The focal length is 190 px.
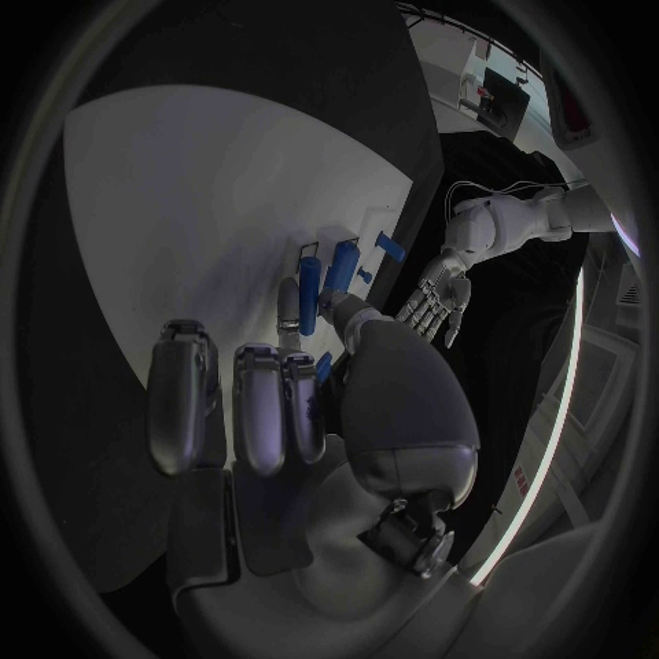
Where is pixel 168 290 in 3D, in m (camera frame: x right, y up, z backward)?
(-0.085, 0.017, -0.079)

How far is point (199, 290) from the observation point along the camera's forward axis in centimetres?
9.7

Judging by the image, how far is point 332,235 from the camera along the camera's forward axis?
182mm

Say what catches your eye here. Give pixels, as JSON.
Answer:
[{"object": "block", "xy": [339, 268]}]

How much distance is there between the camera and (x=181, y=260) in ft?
0.258

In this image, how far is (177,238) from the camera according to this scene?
0.071m

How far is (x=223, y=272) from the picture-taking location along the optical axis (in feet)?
0.345

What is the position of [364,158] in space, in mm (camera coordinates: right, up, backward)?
(41, 140, -155)

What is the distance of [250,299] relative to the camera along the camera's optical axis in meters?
0.139

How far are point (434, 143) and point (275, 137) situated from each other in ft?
1.391

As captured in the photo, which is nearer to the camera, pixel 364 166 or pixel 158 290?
pixel 158 290

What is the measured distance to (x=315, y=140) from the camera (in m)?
0.104

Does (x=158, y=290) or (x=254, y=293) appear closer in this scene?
(x=158, y=290)

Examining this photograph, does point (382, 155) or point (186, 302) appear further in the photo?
point (382, 155)

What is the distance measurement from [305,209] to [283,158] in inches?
1.63

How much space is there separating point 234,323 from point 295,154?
0.109m

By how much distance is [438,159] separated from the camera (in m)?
0.378

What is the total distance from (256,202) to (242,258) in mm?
31
